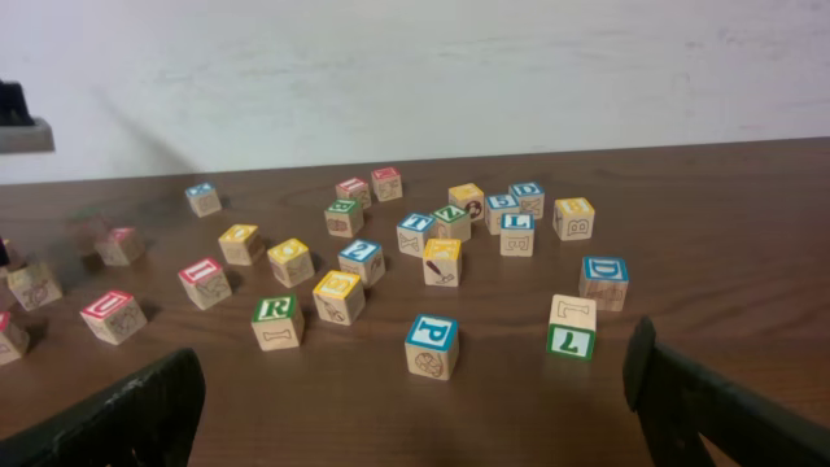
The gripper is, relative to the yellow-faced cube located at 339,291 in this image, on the right.
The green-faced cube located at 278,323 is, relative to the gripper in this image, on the left.
